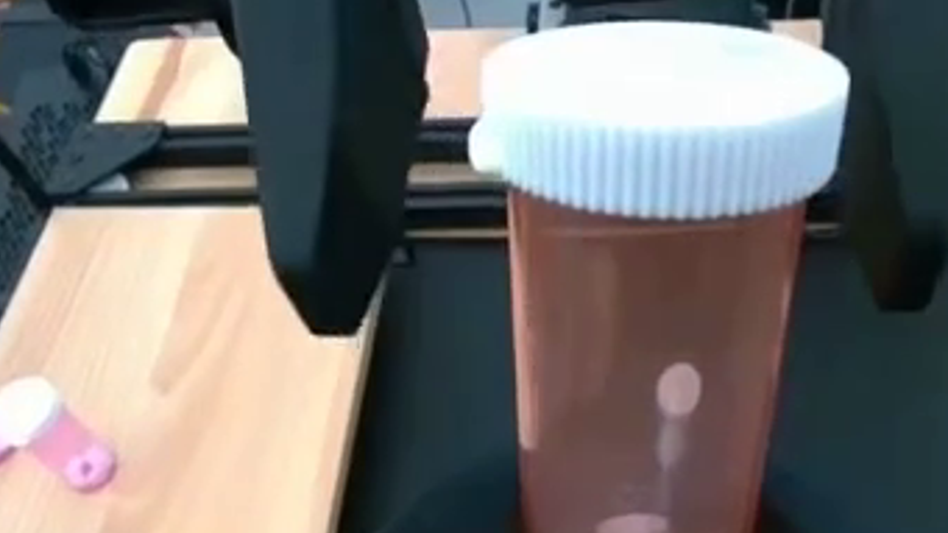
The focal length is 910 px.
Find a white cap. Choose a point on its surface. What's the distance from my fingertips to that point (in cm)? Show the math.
Where the fingertips would meet: at (628, 482), depth ≈ 11.0 cm
White cap: at (653, 118), depth ≈ 5.6 cm
Ahead = object depth - fingertip depth = 5.6 - 11.0 = -5.4 cm
Right of the fingertips ≈ -0.3 cm
Down from the fingertips ≈ -3.2 cm
Straight-line distance = sqrt(ahead^2 + right^2 + down^2) = sqrt((-5.4)^2 + (-0.3)^2 + (-3.2)^2) = 6.3 cm
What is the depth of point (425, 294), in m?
0.52
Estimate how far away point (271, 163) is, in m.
0.08
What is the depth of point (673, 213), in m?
0.06
